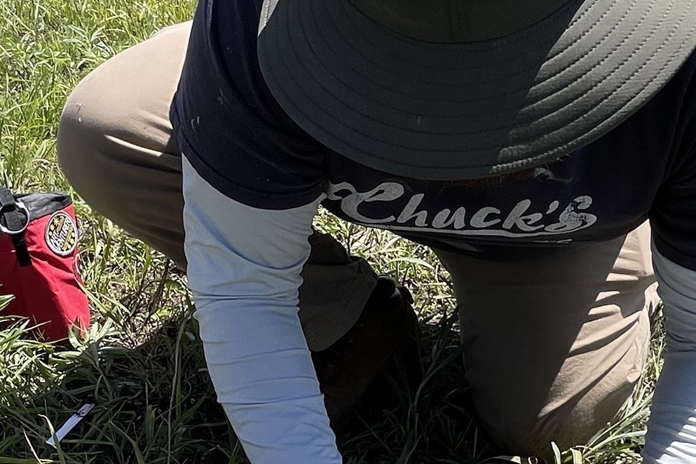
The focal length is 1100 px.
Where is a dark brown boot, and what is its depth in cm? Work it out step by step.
Pixel: (367, 349)
Opposite edges: (326, 407), (407, 292)
Size in the image = √((407 − 326)² + (407 − 292)²) = 141 px
Real size ≈ 14.4 cm
Distance from the camera = focal length × real size / size in the image = 1100 × 14.4 / 141 = 112.3 cm
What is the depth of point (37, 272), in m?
1.24
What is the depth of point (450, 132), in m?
0.66
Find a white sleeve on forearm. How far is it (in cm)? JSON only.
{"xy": [258, 335], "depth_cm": 85.8}
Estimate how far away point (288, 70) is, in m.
0.69
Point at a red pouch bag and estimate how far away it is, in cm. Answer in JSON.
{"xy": [27, 259], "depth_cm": 124.8}
